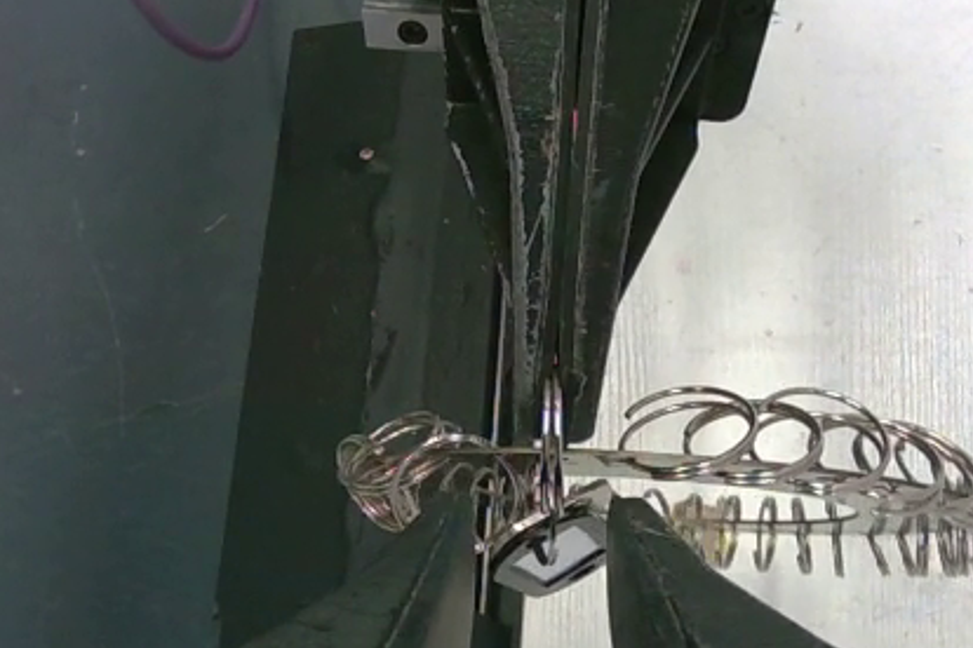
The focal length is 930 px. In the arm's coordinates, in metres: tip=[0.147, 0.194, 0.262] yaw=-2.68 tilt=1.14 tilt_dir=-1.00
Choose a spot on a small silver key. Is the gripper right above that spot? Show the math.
Small silver key: pixel (555, 552)
Going straight down, the gripper lands at: (553, 526)
Error right in the picture ≈ -0.002 m
Error up in the picture ≈ -0.004 m
Picture right, in the arm's axes = (cos(yaw), sin(yaw)) = (cos(-2.68), sin(-2.68)) = (-0.895, -0.445)
Picture up, in the arm's axes = (-sin(yaw), cos(yaw)) = (0.445, -0.895)
Move = error right * picture right + error up * picture up = -0.002 * (-0.895, -0.445) + (-0.004) * (0.445, -0.895) = (0.000, 0.004) m
New position = tip + move = (0.147, 0.194) + (0.000, 0.004) = (0.147, 0.198) m
Length of the move = sqrt(0.000^2 + 0.004^2) = 0.004 m
Lined up (within 0.02 m)? 0.004 < 0.02, so yes
